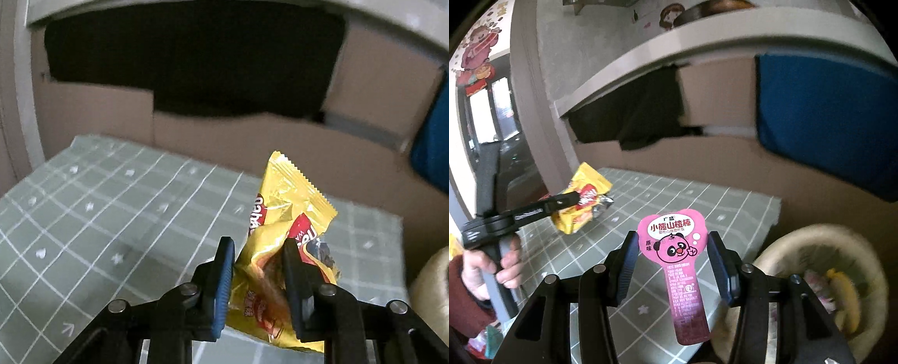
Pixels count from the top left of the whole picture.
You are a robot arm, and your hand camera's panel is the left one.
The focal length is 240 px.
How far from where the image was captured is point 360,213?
34.1 cm

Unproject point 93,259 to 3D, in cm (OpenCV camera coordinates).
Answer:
(-14.6, 8.4, 22.5)

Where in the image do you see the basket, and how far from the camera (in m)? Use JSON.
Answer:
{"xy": [434, 267], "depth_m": 0.219}

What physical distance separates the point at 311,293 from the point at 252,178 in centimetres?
32.4

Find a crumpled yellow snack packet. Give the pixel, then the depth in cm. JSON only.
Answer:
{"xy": [287, 206], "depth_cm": 13.1}

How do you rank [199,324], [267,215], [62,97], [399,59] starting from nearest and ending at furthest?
[199,324] < [267,215] < [399,59] < [62,97]

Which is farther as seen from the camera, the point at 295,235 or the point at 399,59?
the point at 399,59

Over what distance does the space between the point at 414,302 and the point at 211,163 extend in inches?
15.58

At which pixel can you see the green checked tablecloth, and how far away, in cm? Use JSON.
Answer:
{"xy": [100, 230], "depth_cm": 26.3}

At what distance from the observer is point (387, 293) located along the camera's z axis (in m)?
0.215

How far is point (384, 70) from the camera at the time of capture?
0.249 m

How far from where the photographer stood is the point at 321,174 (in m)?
0.365

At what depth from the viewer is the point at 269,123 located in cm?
35.4

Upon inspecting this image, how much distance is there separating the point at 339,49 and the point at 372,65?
0.176ft

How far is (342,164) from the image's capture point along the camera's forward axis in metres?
0.345

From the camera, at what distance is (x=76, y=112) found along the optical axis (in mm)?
485

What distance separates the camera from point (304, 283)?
0.078 metres

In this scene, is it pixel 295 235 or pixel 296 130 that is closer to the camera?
pixel 295 235

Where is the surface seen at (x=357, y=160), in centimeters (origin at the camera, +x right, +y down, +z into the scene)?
(20.7, -3.3, 33.3)

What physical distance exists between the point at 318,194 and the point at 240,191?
0.711ft
